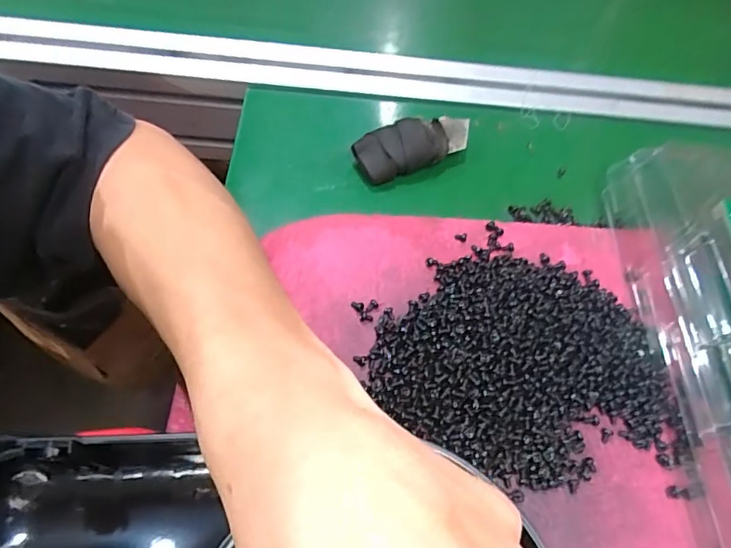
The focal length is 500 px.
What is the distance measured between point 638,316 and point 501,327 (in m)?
0.082

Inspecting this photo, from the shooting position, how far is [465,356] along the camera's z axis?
22.8cm

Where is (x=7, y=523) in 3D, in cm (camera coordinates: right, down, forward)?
(-12.8, 8.9, 17.8)

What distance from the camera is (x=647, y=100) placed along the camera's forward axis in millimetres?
351

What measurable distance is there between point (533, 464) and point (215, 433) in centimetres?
14.4

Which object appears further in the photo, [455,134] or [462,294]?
[455,134]

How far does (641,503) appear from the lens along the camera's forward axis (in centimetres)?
21.9

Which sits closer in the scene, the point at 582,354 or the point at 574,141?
the point at 582,354

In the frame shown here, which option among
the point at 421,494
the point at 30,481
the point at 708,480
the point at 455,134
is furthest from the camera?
the point at 455,134

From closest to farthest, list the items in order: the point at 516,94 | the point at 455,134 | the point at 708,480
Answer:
the point at 708,480 < the point at 455,134 < the point at 516,94

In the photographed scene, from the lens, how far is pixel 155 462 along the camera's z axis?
0.630ft

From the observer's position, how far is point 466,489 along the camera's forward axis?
5.89 inches

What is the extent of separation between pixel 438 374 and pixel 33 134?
8.40 inches

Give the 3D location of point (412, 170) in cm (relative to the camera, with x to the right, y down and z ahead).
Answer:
(2.8, -6.3, 30.2)

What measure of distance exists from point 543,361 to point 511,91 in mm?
201

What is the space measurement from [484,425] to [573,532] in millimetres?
56

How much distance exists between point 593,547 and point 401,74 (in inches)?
11.53

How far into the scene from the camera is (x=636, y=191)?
26.9cm

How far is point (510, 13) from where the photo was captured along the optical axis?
913mm

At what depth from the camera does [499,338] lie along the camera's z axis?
231 millimetres

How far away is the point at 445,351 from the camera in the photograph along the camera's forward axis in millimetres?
229

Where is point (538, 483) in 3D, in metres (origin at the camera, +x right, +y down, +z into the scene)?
(0.075, 0.091, 0.216)

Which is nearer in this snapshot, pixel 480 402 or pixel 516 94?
pixel 480 402
